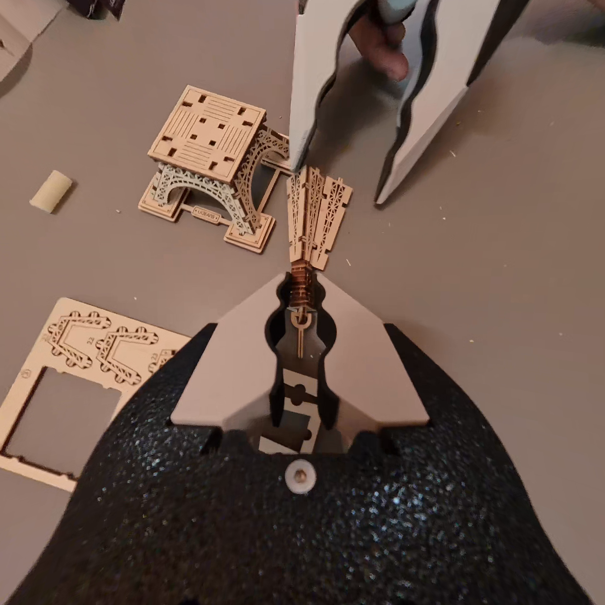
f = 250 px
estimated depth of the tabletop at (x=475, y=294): 15.8 centimetres
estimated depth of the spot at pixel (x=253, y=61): 18.8 centimetres
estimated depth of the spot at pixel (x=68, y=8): 19.2 centimetres
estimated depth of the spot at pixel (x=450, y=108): 13.0 centimetres
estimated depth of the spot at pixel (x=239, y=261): 15.9 centimetres
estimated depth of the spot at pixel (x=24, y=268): 15.4 centimetres
